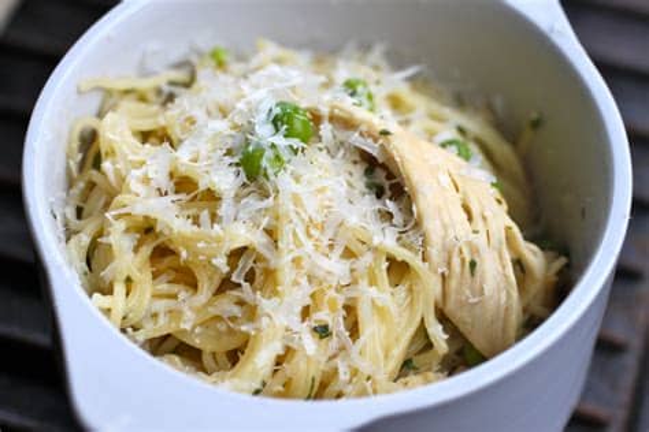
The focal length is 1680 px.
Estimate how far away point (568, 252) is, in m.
0.37
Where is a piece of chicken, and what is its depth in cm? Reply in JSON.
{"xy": [457, 233], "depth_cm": 33.6}
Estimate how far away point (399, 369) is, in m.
0.33
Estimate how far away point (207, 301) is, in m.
0.33
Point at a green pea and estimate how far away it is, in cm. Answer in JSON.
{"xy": [260, 160], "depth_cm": 33.3}
